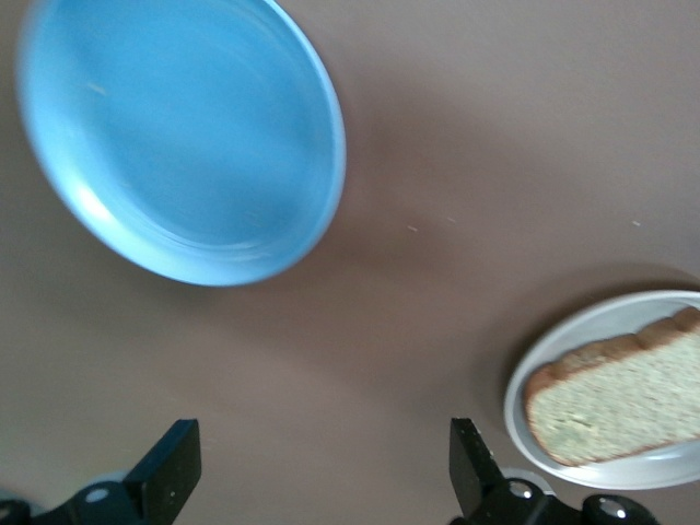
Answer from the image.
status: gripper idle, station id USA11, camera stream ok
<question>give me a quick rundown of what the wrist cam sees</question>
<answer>A blue plate with nothing on it sits at upper left, and a whitish plate holding a slice of bread is at the right edge, partly cut off. Both are on a plain brownish-grey surface with a few crumbs. Two black gripper fingers show along the bottom.</answer>
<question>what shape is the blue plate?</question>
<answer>round</answer>
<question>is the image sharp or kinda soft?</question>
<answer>It's a bit soft, with slight blur on the plates and bread.</answer>
<question>How far from the camera would you say pixel (605,416) is, in millimeters? No need to be exact.</question>
<answer>316 millimetres</answer>
<question>In terms of depth, which comes first from the camera: pixel (605,37) or pixel (598,306)?</question>
<answer>Pixel (605,37)</answer>
<question>pixel (431,36) further from lens than the smooth blue plate at (179,137)
(Y/N)</question>
<answer>N</answer>
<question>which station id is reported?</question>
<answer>USA11</answer>
